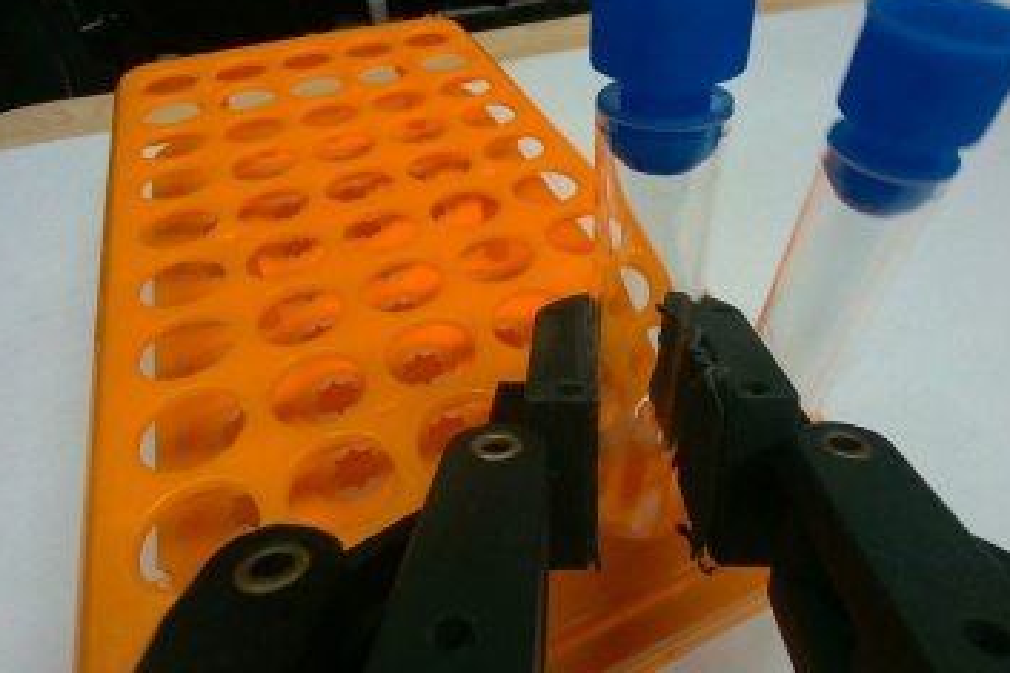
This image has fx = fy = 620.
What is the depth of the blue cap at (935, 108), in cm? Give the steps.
Real span ≈ 1.4 cm
Endpoints: (846, 81), (988, 125)
Apparent span = sqrt((988 - 846)^2 + (125 - 81)^2) = 149 px
Distance = focal length * real span / apparent span = 620 * 1.4 / 149 = 5.8 cm
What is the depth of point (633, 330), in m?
0.074
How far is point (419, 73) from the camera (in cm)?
21.9
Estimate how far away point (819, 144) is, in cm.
27.8
